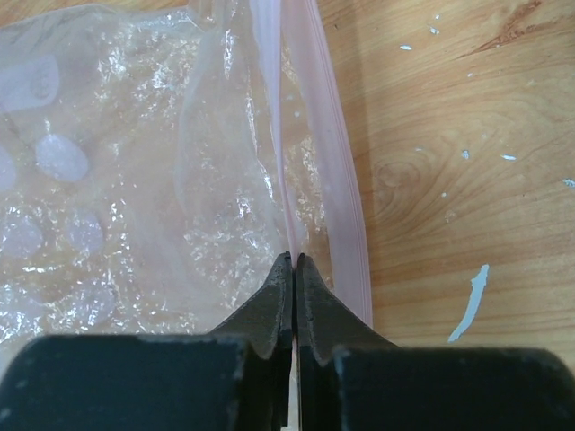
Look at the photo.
In camera coordinates, pixel x=264, y=127 has a depth of 16.4 cm.
The camera is separated from pixel x=571, y=57 by 12.3 cm.
The z-distance from the camera to pixel x=36, y=328 is 23.3 cm.
Of pixel x=80, y=241 and pixel x=385, y=102, the one sitting further away is pixel x=80, y=241.
Pixel x=487, y=256 sits 14.0 cm from the camera.
From the lens, pixel x=428, y=175 is about 14.5 cm away.
In the real scene, pixel x=428, y=175 and pixel x=36, y=328 are separated by 23.6 cm, point to point.
